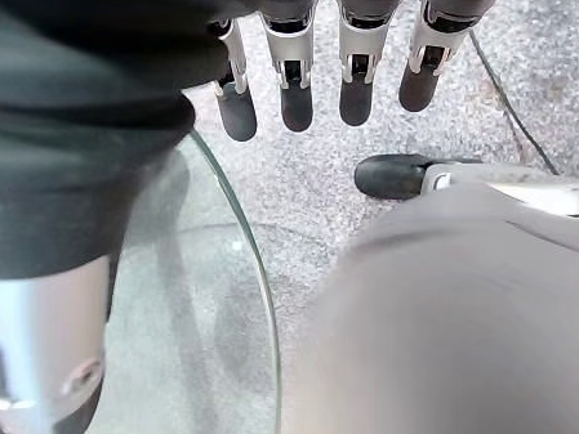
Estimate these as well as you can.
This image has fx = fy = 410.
Q: Is point (186, 283) less than 48 centimeters out from the lens?
A: Nope.
Q: Is point (78, 292) less than 4 centimeters out from the lens?
A: Nope.
Q: Is point (172, 146) less than 10 centimeters out from the lens?
A: Yep.
Q: Is point (458, 14) less than 17 centimeters out from the lens?
A: Yep.
Q: Is point (240, 307) less than 50 centimeters out from the lens?
A: Nope.
Q: Is point (200, 198) less than 100 centimeters out from the lens?
A: Yep.
